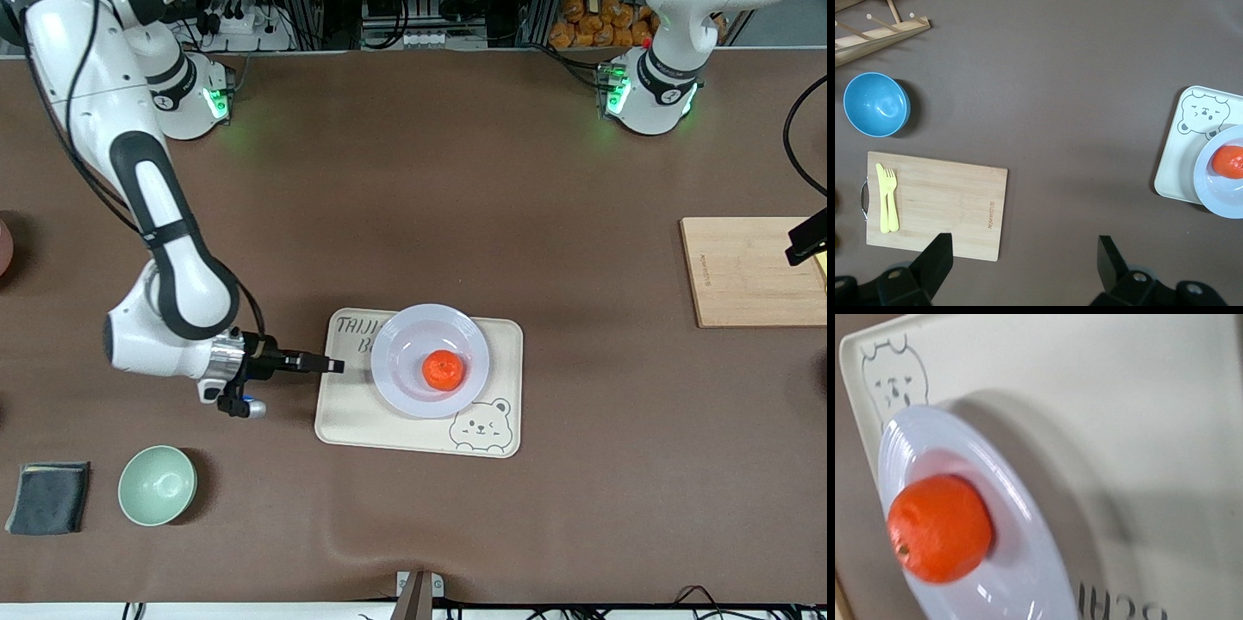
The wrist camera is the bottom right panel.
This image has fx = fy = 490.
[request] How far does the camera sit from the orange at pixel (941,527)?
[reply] approximately 12.7 in
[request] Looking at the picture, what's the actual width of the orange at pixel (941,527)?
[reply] approximately 2.7 in
